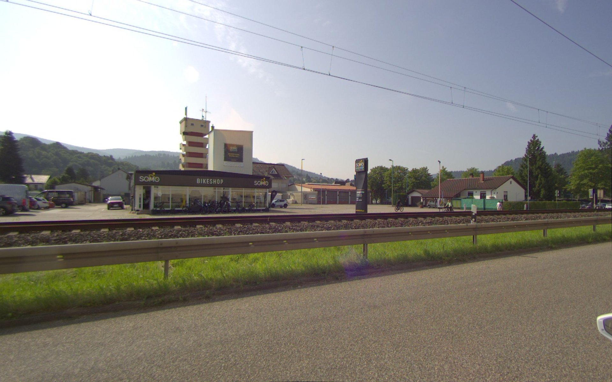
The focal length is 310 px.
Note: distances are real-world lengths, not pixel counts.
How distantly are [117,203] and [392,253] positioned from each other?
42225 millimetres

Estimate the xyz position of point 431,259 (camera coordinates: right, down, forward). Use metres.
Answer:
(2.77, 1.43, 7.07)

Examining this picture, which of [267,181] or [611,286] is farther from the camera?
[267,181]

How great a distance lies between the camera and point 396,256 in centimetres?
672

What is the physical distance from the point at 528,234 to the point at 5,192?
37083mm

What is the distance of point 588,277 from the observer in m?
5.94

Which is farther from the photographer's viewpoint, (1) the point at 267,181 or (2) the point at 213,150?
(2) the point at 213,150

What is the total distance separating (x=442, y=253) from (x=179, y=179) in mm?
30049

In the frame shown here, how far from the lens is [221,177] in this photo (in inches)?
1369

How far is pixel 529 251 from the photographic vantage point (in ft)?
28.9

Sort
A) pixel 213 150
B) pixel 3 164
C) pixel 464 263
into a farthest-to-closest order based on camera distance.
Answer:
pixel 3 164, pixel 213 150, pixel 464 263

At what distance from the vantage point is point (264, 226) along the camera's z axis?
10233 millimetres

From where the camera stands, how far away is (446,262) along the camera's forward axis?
7.10 meters

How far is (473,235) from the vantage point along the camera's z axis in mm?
8818

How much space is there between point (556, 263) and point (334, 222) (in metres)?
6.50

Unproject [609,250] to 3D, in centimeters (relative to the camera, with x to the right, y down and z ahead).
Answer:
(874, 159, 911)

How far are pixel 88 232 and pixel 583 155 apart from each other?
3191 inches

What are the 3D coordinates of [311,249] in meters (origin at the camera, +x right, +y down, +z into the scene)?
(0.07, 1.29, 7.47)

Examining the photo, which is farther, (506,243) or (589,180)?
(589,180)

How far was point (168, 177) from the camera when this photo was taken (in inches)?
1252

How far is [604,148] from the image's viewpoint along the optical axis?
64.6 meters

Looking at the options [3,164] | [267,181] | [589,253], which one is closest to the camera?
[589,253]

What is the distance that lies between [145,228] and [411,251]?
278 inches
